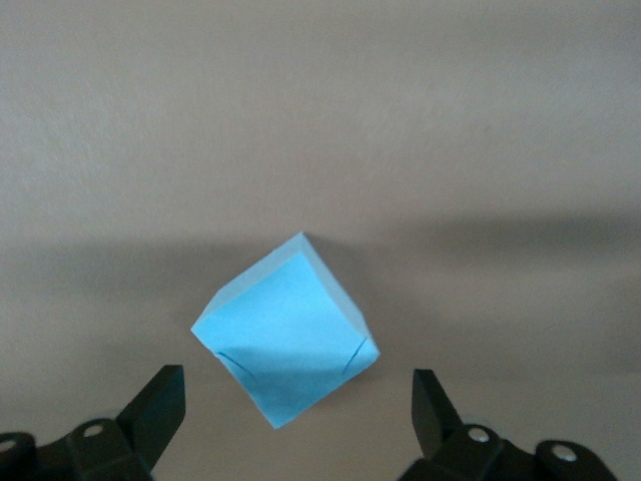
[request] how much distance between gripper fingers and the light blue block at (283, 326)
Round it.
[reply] 3 centimetres.
